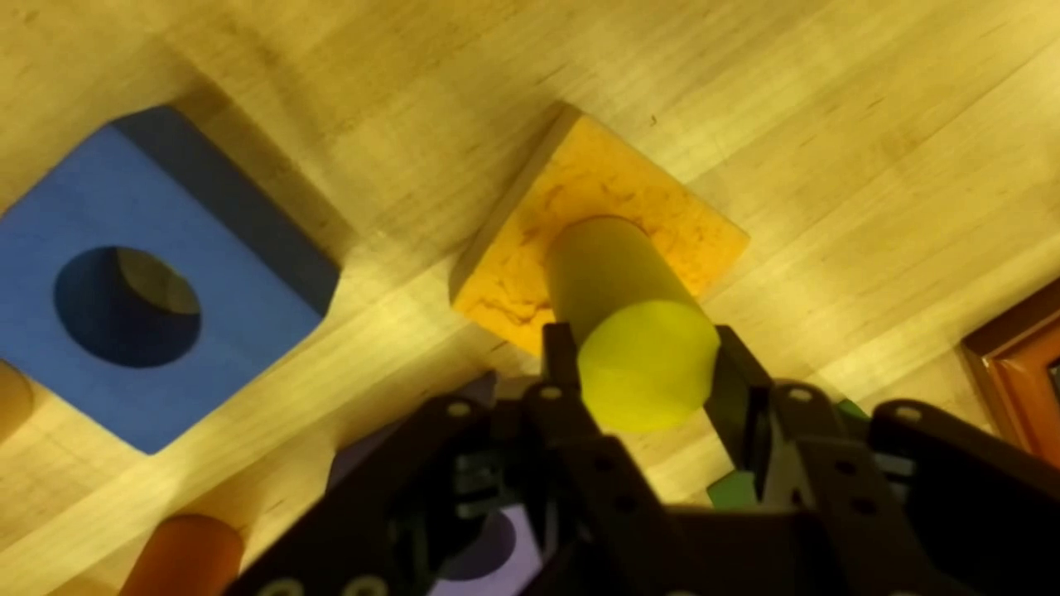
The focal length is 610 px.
### What is the camera-relative position of the yellow cylinder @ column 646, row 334, in centimeters, with the axes x forward, y right, z down?
(15.3, 2.9, 0.9)

